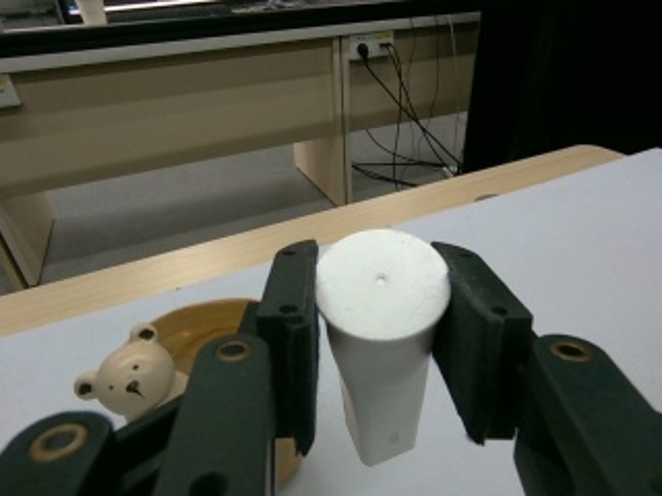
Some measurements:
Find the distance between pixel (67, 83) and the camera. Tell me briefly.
Looking through the camera, pixel (67, 83) is about 1.340 metres away.
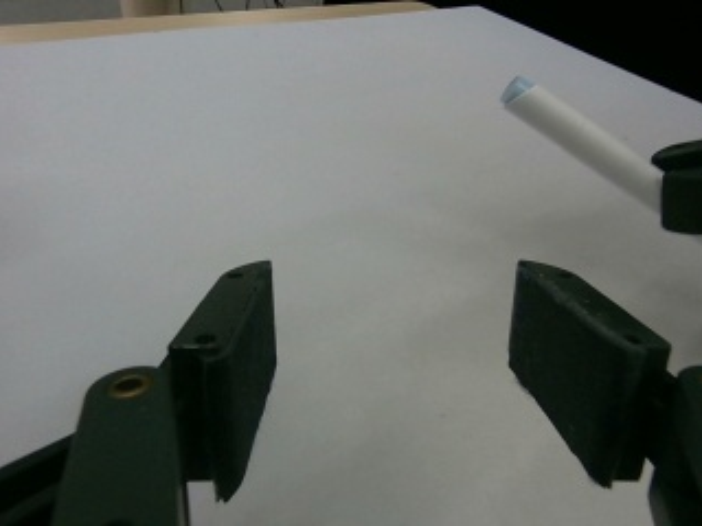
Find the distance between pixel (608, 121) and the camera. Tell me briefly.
Looking through the camera, pixel (608, 121) is about 0.379 metres away.
